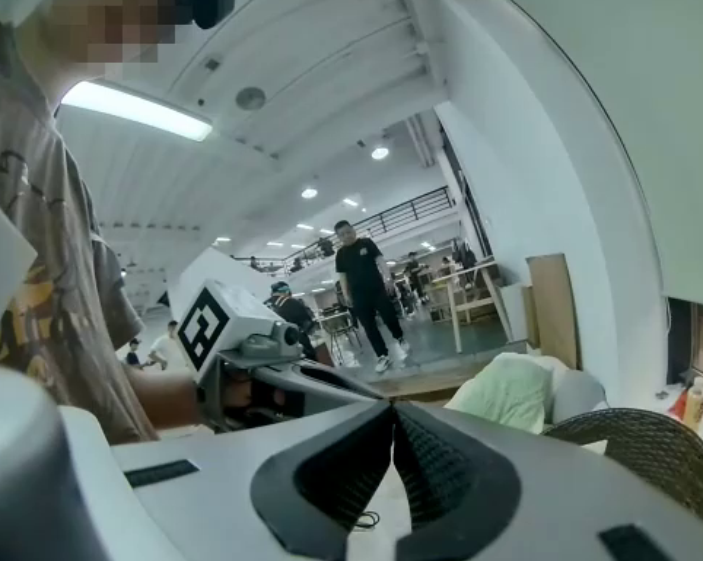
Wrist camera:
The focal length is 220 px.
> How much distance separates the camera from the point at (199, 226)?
331.4 cm
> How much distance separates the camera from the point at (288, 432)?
7.0 cm
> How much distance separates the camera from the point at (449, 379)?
160.0 cm
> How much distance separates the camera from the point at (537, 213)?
90.6 cm
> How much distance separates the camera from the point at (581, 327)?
66.7 cm
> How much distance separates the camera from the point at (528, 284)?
140.2 cm
